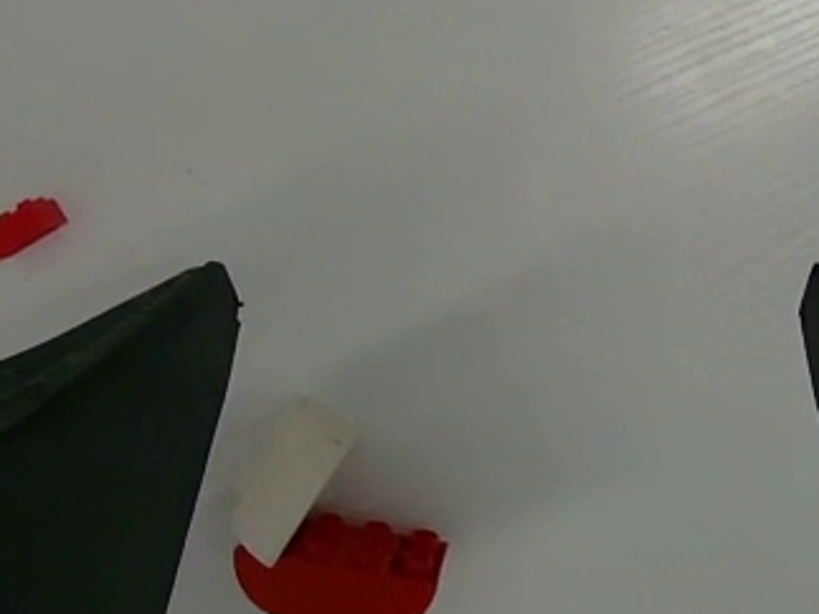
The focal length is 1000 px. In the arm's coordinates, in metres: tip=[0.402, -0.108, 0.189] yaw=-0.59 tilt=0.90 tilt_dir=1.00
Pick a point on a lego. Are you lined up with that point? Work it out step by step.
Lego: pixel (351, 577)
Where the gripper would land if lowered vertically: (549, 236)
Offset right in the image: about -0.059 m
Offset up in the image: about -0.102 m
Image right, in the arm's axes = (cos(yaw), sin(yaw)) = (cos(-0.59), sin(-0.59)) = (0.831, -0.556)
Image up, in the arm's axes = (-sin(yaw), cos(yaw)) = (0.556, 0.831)
Move = offset right * image right + offset up * image up = -0.059 * (0.831, -0.556) + (-0.102) * (0.556, 0.831) = (-0.106, -0.052) m
New position = tip + move = (0.402, -0.108) + (-0.106, -0.052) = (0.296, -0.160) m
Distance to move = sqrt((-0.106)^2 + (-0.052)^2) = 0.118 m
Lined up (within 0.02 m)? 0.118 >= 0.02, so no
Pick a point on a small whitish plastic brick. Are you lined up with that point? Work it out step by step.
Small whitish plastic brick: pixel (310, 437)
Where the gripper would land if lowered vertically: (549, 236)
Offset right in the image: about -0.074 m
Offset up in the image: about -0.062 m
Image right, in the arm's axes = (cos(yaw), sin(yaw)) = (cos(-0.59), sin(-0.59)) = (0.831, -0.556)
Image up, in the arm's axes = (-sin(yaw), cos(yaw)) = (0.556, 0.831)
Move = offset right * image right + offset up * image up = -0.074 * (0.831, -0.556) + (-0.062) * (0.556, 0.831) = (-0.096, -0.010) m
New position = tip + move = (0.402, -0.108) + (-0.096, -0.010) = (0.306, -0.118) m
Distance to move = sqrt((-0.096)^2 + (-0.010)^2) = 0.097 m
Lined up (within 0.02 m)? 0.097 >= 0.02, so no
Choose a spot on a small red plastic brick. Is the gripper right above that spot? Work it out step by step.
Small red plastic brick: pixel (29, 222)
Where the gripper would land if lowered vertically: (549, 236)
Offset right in the image: about -0.165 m
Offset up in the image: about 0.005 m
Image right, in the arm's axes = (cos(yaw), sin(yaw)) = (cos(-0.59), sin(-0.59)) = (0.831, -0.556)
Image up, in the arm's axes = (-sin(yaw), cos(yaw)) = (0.556, 0.831)
Move = offset right * image right + offset up * image up = -0.165 * (0.831, -0.556) + 0.005 * (0.556, 0.831) = (-0.134, 0.096) m
New position = tip + move = (0.402, -0.108) + (-0.134, 0.096) = (0.268, -0.012) m
Distance to move = sqrt((-0.134)^2 + 0.096^2) = 0.165 m
Lined up (within 0.02 m)? 0.165 >= 0.02, so no
